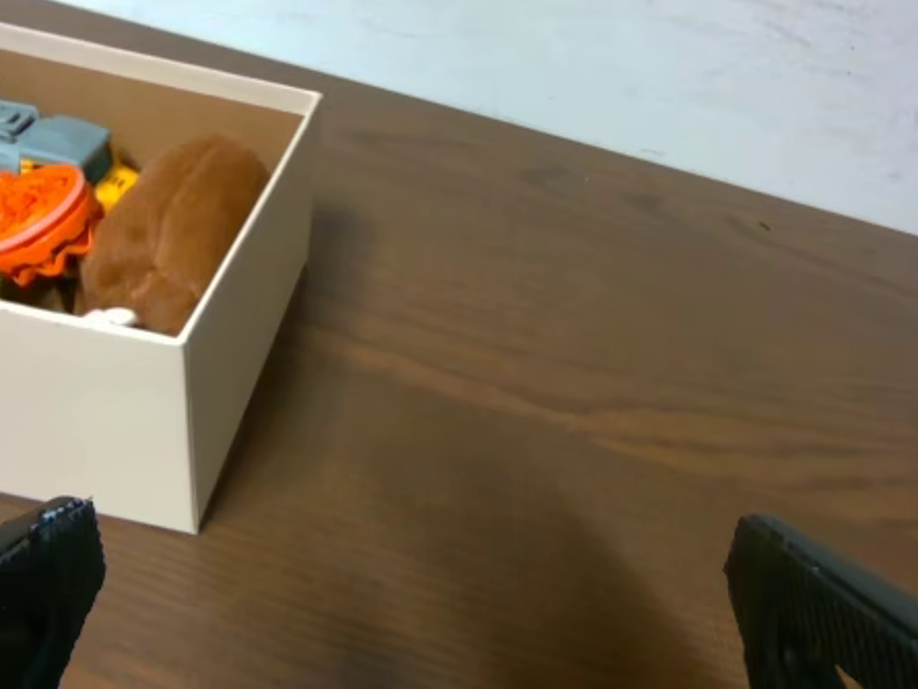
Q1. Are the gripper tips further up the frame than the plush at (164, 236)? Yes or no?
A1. No.

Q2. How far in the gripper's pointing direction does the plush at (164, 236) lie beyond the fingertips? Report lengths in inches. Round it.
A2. Close to 7 in.

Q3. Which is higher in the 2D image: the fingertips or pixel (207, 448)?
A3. Pixel (207, 448) is higher in the 2D image.

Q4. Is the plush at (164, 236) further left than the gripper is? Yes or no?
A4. yes

